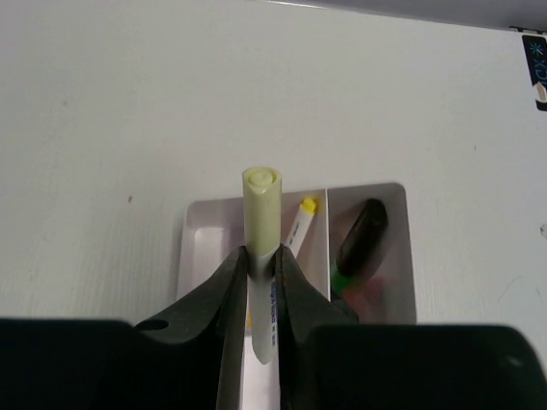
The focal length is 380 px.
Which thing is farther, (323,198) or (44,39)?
(44,39)

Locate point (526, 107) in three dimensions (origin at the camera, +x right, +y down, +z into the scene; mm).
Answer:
(302, -116, 445)

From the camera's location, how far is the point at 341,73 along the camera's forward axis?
42.7 cm

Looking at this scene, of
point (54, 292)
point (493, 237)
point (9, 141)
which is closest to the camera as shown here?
point (54, 292)

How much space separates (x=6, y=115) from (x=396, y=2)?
46.8 cm

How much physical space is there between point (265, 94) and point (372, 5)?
0.213 meters

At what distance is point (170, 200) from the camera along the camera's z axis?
1.174 feet

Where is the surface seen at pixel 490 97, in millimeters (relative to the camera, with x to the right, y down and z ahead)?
(257, -127, 443)

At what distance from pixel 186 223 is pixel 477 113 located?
353mm

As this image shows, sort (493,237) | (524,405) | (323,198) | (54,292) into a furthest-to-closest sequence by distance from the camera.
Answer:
1. (493,237)
2. (54,292)
3. (323,198)
4. (524,405)

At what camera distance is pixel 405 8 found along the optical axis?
49.3 centimetres

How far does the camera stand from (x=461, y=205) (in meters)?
0.395

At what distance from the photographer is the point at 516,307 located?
368 millimetres

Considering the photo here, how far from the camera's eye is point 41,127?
36.4 cm

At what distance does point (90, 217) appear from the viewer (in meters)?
0.344

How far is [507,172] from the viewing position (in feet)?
1.359

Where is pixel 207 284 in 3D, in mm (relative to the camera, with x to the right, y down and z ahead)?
(-18, 22, 104)

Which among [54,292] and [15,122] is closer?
[54,292]

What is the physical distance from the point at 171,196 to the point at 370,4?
36.0cm

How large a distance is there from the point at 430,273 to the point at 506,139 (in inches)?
7.54

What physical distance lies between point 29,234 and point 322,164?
0.919ft

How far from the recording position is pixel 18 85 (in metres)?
0.374

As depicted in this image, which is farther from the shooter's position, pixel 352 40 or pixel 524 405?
pixel 352 40
